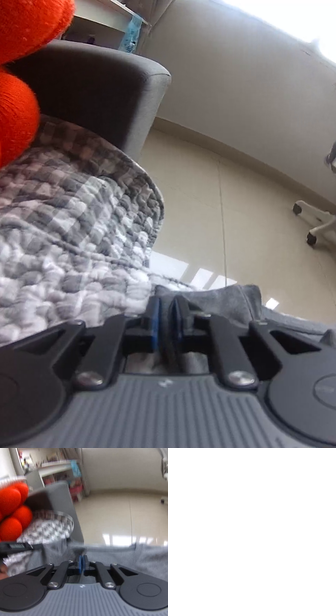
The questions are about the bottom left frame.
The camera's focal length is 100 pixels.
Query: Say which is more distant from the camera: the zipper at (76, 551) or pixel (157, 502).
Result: pixel (157, 502)
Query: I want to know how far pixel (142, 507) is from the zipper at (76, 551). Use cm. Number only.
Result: 123.1
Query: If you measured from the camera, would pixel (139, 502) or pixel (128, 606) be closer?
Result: pixel (128, 606)
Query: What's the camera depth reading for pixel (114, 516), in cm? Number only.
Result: 107.2
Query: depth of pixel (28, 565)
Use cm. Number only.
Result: 19.7
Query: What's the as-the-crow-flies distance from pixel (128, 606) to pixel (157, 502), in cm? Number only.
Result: 161.7
